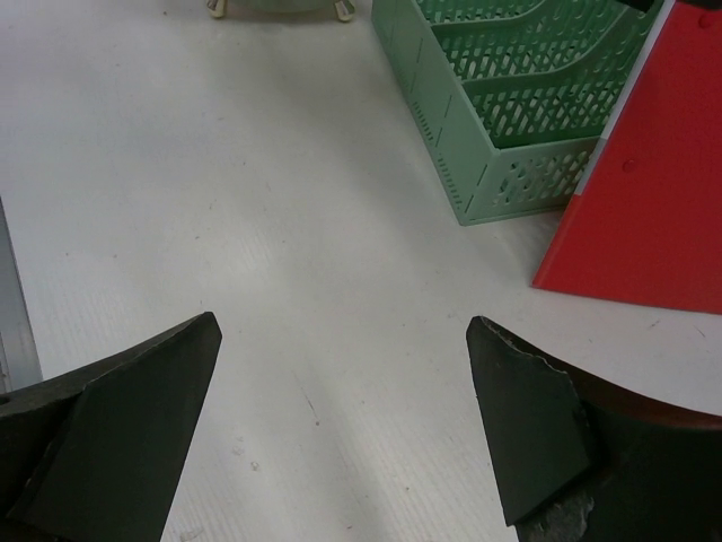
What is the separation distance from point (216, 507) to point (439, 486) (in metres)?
0.143

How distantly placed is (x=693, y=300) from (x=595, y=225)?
13.1 centimetres

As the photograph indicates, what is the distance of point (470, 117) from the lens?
13.67 inches

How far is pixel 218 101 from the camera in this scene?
0.456 meters

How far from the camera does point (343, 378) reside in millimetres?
320

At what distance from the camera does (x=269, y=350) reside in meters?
0.327

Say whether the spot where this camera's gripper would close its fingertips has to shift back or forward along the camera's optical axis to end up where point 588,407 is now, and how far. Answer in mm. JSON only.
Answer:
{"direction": "back", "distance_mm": 73}

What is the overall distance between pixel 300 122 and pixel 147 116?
0.500 feet

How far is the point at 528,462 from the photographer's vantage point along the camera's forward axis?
0.324 ft

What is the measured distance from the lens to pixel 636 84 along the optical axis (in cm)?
25.5

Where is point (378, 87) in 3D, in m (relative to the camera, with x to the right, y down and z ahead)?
(0.019, -0.209, 0.485)

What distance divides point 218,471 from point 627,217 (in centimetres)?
33.1

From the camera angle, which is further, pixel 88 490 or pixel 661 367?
pixel 661 367

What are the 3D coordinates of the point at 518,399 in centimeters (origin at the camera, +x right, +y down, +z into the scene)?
(3.7, 2.9, 10.5)

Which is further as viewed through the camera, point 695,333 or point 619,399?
point 695,333

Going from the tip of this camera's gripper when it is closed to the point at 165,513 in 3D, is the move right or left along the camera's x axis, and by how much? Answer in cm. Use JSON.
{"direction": "left", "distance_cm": 4.4}

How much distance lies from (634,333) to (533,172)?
6.11 inches

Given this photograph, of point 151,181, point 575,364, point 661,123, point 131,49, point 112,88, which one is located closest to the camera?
point 661,123

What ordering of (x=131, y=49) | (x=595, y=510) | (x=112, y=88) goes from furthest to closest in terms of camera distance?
(x=131, y=49)
(x=112, y=88)
(x=595, y=510)

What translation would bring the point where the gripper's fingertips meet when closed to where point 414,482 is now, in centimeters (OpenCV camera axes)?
(4.1, 11.8, 14.0)

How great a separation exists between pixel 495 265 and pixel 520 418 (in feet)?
0.950

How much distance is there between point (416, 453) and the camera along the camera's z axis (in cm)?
29.9

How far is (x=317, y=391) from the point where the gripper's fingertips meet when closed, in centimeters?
17.9

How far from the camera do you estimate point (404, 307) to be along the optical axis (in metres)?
0.353

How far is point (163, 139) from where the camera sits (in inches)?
16.67

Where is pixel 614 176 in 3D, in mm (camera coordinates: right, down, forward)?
(170, -68, 294)

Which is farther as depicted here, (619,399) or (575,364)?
(575,364)
